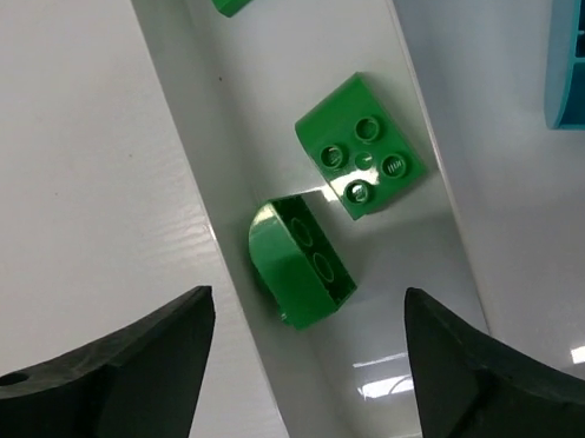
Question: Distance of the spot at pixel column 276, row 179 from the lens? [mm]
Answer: Approximately 199 millimeters.

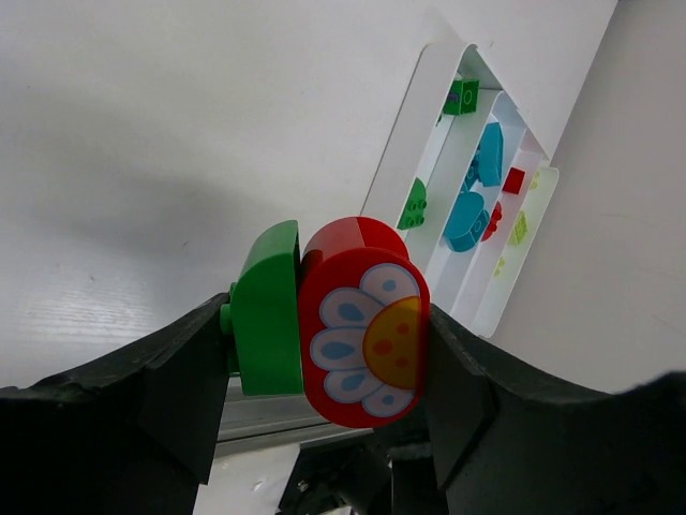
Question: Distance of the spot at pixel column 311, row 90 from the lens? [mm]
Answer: Approximately 307 millimeters.

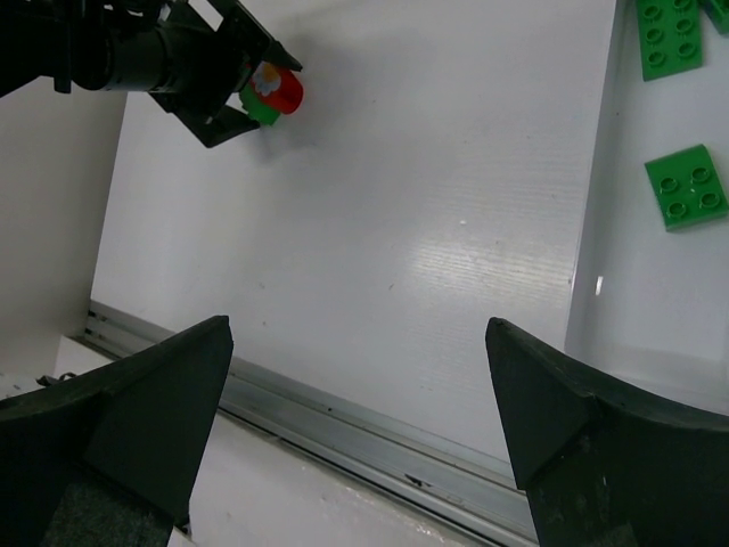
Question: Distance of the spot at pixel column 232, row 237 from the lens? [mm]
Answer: Approximately 520 millimeters.

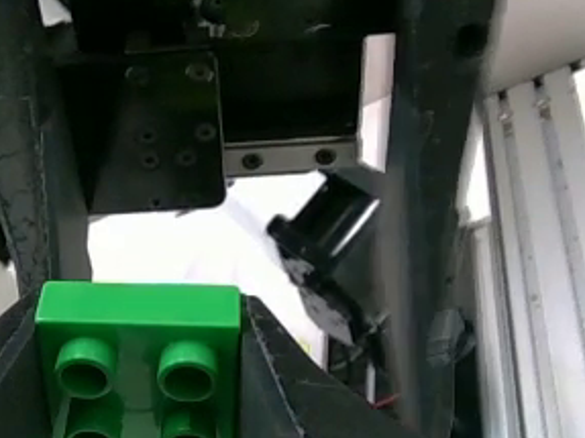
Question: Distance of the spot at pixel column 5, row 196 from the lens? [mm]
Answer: Approximately 160 millimeters.

